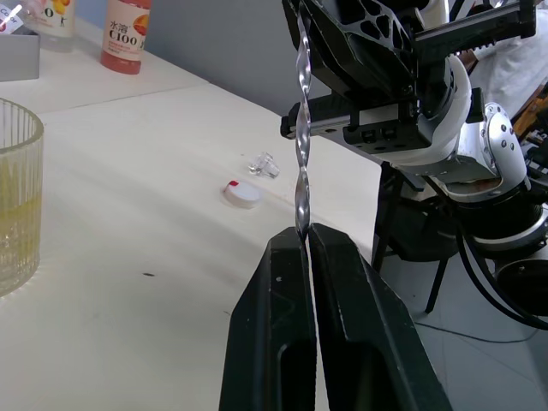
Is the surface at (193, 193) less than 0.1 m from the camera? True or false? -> False.
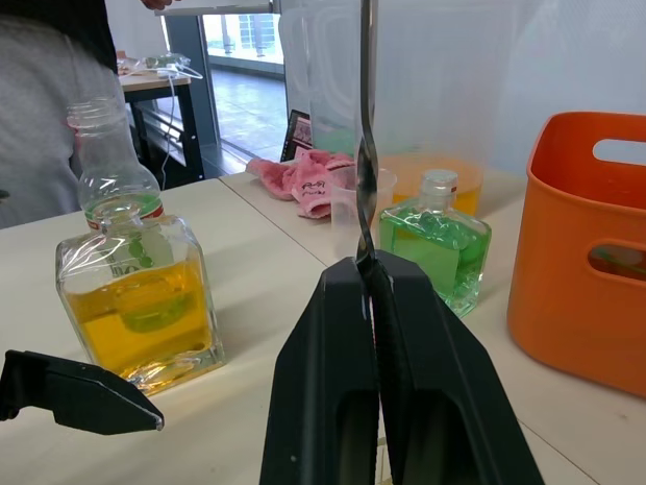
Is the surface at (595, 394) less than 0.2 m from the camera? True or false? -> False.
